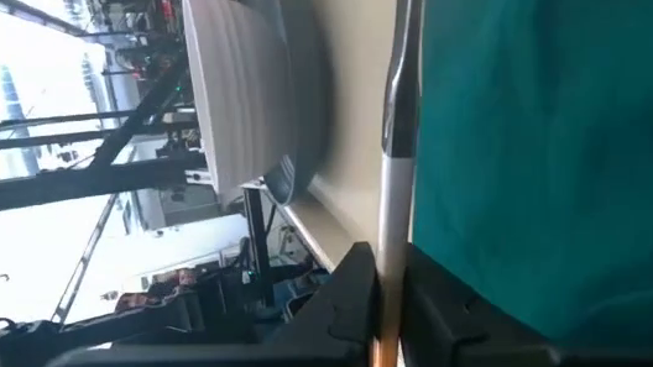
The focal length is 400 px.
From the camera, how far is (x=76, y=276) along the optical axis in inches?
130.08

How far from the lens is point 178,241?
3565 millimetres

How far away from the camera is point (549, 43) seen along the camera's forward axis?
9.7 centimetres

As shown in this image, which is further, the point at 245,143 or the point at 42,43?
the point at 42,43

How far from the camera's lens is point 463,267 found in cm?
14.9

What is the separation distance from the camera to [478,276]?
0.142 m

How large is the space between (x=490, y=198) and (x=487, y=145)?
17 millimetres

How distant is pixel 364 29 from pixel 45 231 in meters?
3.824

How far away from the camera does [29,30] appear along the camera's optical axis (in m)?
3.116

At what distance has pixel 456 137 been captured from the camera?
13.9 cm

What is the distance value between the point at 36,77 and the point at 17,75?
0.110m

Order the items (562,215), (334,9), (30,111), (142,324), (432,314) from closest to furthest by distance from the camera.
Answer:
1. (432,314)
2. (562,215)
3. (334,9)
4. (142,324)
5. (30,111)

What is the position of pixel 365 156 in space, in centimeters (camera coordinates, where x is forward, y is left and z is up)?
(23.2, -2.3, 1.6)

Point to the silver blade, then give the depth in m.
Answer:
(397, 115), 0.073 m

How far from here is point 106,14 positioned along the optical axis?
292.3cm

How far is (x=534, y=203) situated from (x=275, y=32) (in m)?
0.217

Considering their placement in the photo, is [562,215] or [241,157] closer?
[562,215]

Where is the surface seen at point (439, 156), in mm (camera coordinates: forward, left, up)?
(150, -43, 10)
